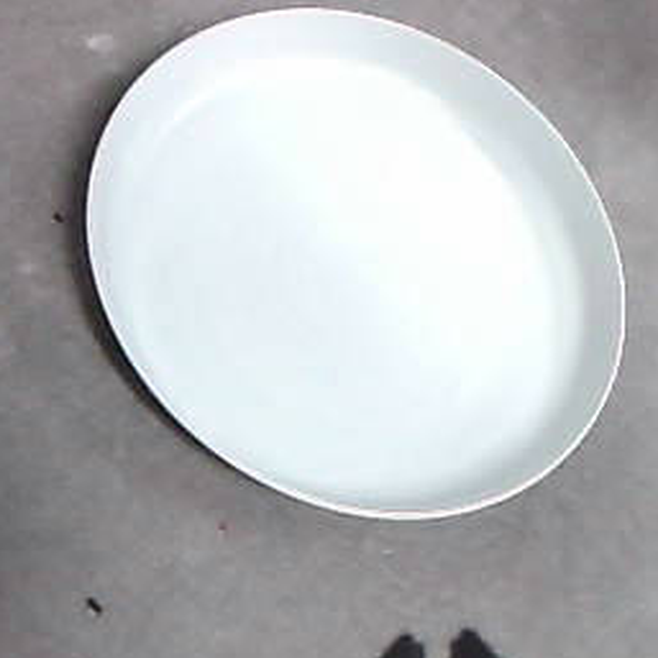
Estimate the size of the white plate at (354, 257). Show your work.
Physical span ≈ 18.8 cm
Edges: (154, 62), (556, 464)
Span in the image = √((556 - 154)² + (464 - 62)²) = 569 px
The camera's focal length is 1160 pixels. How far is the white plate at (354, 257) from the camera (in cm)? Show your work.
Distance = focal length × physical span / span in the image = 1160 × 18.8 / 569 = 38.3 cm
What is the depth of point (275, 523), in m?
0.357
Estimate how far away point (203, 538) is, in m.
0.347
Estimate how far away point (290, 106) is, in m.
0.412
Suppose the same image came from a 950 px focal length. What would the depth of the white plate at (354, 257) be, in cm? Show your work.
Distance = focal length × physical span / span in the image = 950 × 18.8 / 569 = 31.4 cm
